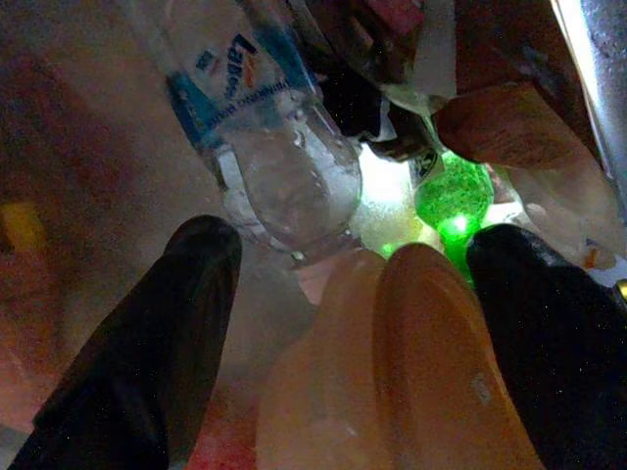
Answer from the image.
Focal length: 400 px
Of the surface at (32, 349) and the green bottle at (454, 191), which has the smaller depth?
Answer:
The surface at (32, 349)
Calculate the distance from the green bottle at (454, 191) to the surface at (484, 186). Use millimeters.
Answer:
Roughly 27 mm
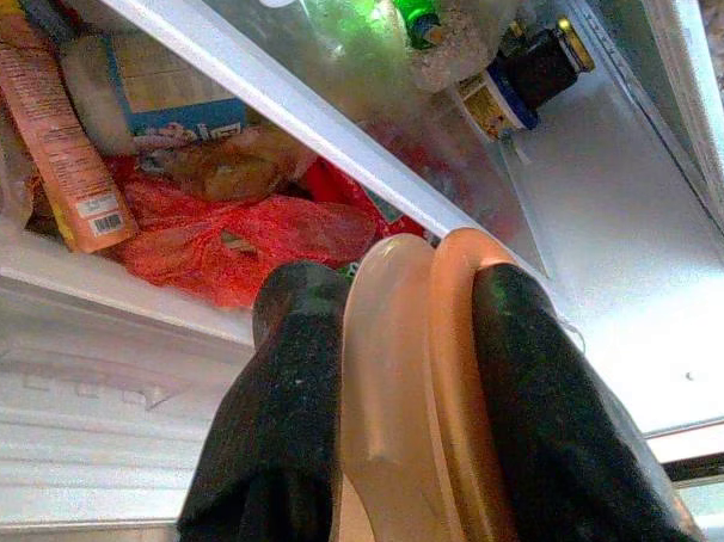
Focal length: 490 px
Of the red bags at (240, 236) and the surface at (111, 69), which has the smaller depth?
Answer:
The surface at (111, 69)
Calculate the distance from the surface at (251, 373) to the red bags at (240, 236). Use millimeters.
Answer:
Roughly 313 mm
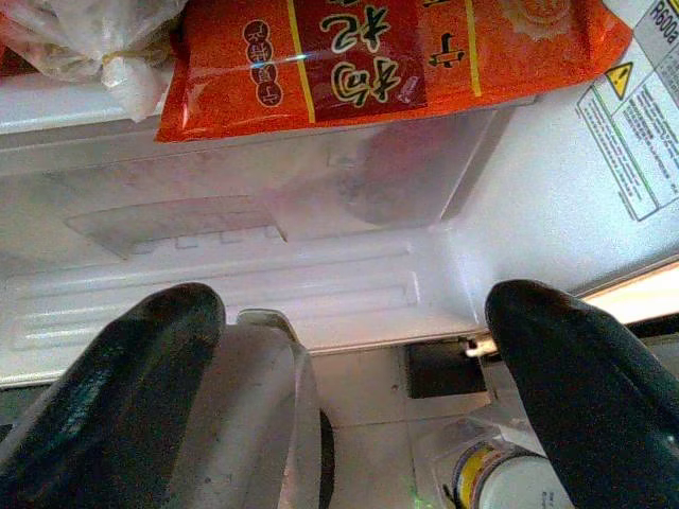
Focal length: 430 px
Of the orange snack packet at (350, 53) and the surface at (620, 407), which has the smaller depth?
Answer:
The surface at (620, 407)
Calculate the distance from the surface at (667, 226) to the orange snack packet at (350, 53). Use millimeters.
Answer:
Roughly 155 mm
